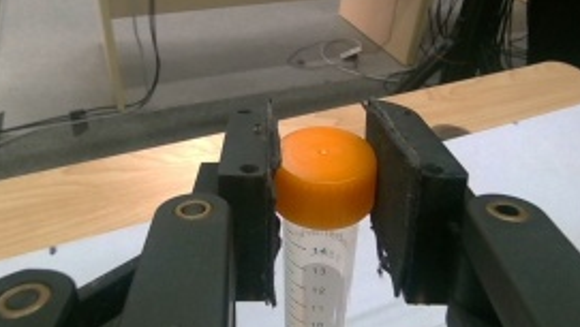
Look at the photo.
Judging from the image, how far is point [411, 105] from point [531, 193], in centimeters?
about 15.7 cm
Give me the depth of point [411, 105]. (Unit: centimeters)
about 48.4 cm
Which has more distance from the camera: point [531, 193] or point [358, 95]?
point [358, 95]
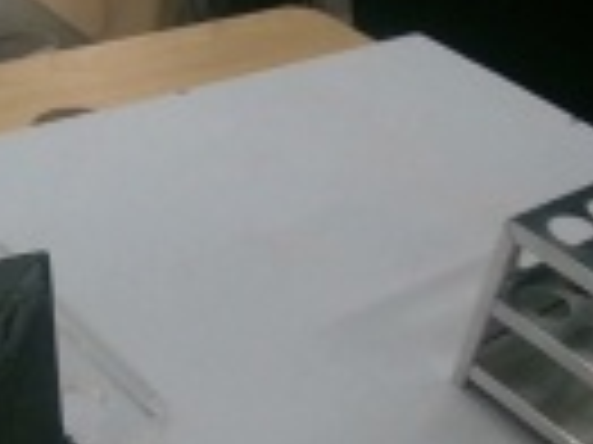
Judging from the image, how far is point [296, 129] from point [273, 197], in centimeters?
about 7.2 cm
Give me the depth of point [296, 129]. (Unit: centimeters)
about 51.6 cm
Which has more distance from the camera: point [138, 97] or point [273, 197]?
point [138, 97]
